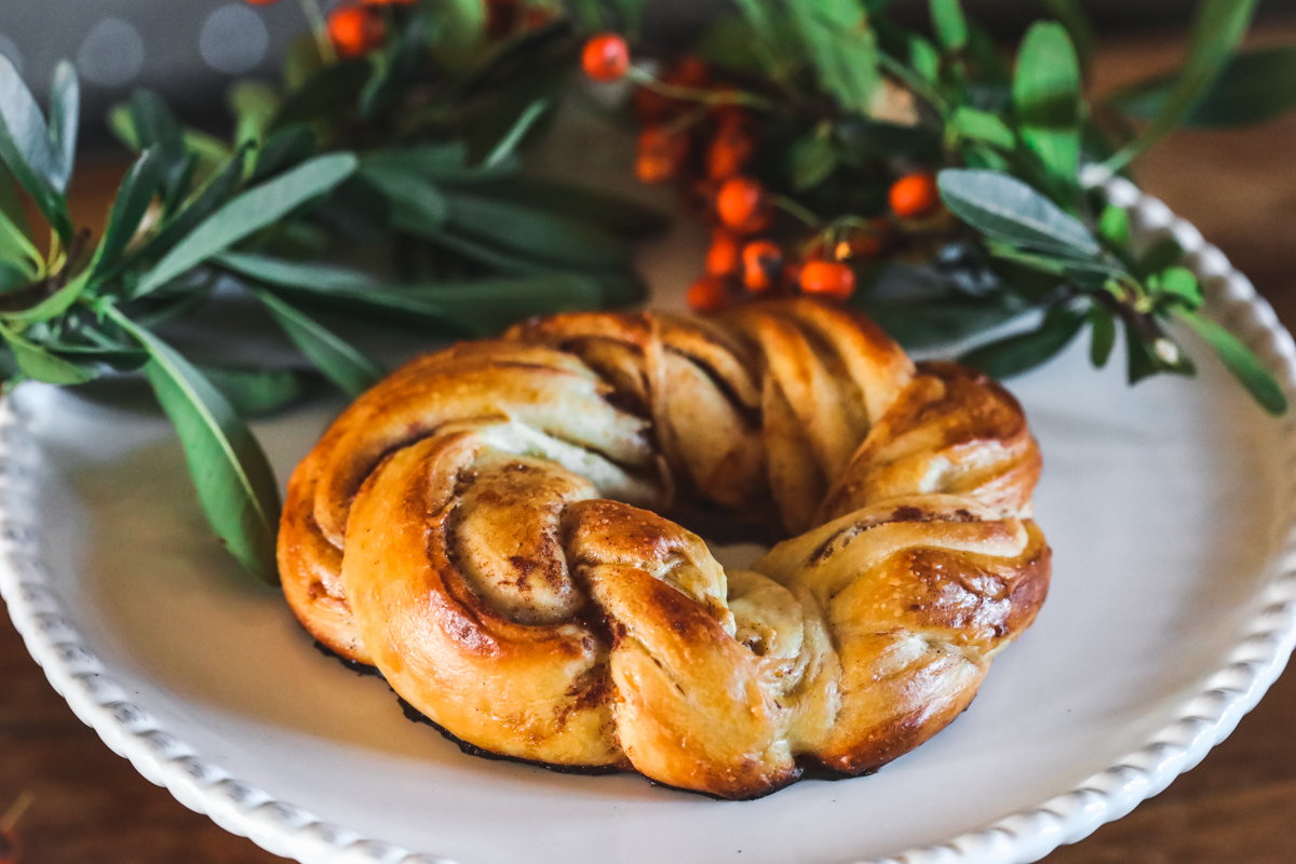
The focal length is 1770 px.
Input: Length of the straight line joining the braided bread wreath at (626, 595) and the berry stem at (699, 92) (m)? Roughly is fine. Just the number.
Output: 0.15
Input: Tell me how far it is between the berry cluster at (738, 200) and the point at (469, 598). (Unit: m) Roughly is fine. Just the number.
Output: 0.12
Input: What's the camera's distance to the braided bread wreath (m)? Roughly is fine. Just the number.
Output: 0.26
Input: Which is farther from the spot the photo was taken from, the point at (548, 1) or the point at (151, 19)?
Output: point at (151, 19)
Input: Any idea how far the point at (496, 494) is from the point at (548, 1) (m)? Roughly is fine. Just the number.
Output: 0.15
